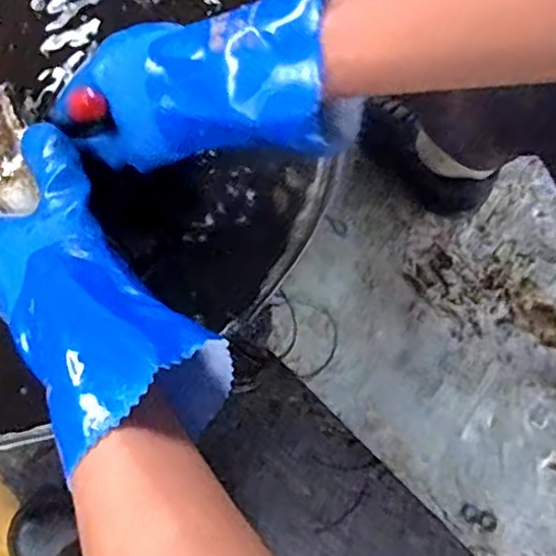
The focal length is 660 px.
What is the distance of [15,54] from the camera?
1.683ft

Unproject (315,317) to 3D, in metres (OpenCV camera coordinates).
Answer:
(0.044, 0.047, 0.830)

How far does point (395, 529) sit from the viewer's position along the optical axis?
0.829m

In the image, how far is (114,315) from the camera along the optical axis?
33.4 centimetres

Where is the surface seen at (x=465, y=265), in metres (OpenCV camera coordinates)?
(0.233, -0.018, 0.870)

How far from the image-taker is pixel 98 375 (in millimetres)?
328

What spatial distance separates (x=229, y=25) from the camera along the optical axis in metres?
0.365

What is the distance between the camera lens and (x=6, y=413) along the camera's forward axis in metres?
0.580

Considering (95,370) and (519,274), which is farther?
(519,274)

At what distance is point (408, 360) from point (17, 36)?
0.578 m

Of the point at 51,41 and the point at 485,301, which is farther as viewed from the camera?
the point at 485,301

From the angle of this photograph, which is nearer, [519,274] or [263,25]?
[263,25]

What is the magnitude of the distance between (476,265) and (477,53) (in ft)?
1.888

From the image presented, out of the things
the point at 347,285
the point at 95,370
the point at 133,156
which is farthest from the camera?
the point at 347,285

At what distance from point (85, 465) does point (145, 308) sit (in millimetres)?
82

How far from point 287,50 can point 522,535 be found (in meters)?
0.700

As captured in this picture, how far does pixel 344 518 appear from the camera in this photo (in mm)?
825

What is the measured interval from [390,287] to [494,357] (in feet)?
0.500

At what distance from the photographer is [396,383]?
83.7 centimetres

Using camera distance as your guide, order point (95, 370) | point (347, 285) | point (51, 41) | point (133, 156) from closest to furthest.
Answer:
1. point (95, 370)
2. point (133, 156)
3. point (51, 41)
4. point (347, 285)

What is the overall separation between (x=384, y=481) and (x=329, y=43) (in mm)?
609

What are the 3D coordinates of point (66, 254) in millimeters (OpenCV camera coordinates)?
(-121, -13, 368)

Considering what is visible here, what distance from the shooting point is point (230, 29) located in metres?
0.363
